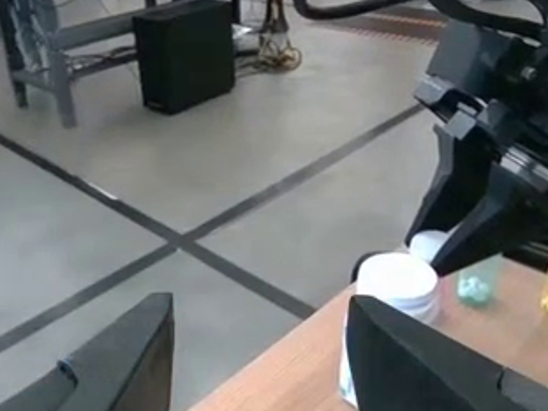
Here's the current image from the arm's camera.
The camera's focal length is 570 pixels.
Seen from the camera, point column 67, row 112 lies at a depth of 10.5ft.
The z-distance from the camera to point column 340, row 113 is 11.0ft.
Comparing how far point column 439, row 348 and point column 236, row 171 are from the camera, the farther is point column 236, row 171.
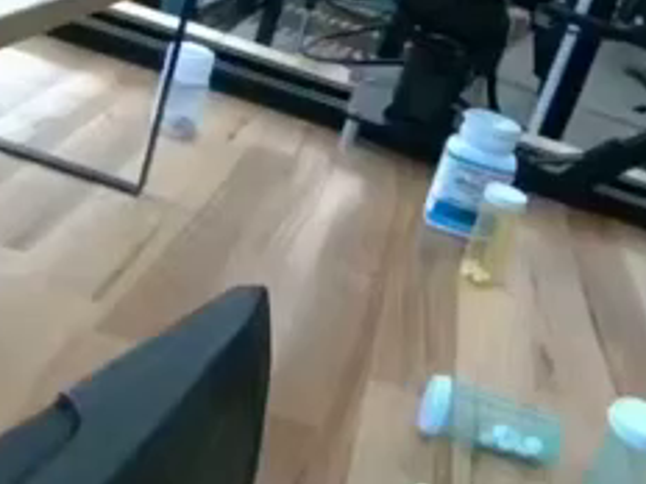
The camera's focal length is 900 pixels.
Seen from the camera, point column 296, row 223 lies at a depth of 1.9ft.
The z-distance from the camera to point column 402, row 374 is 1.5ft.
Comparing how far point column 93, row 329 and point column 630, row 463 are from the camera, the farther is point column 93, row 329.
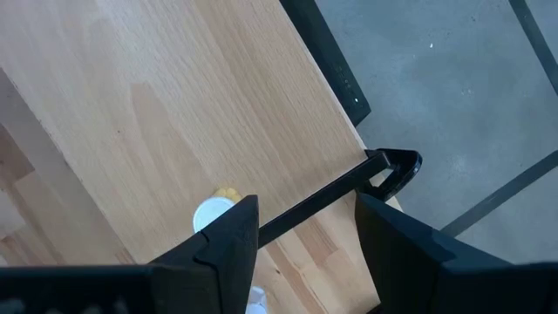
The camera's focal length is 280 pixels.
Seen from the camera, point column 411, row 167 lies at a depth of 1.1ft.
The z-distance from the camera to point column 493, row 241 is 4.4ft.
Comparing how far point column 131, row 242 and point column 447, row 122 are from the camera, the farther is point column 447, row 122.
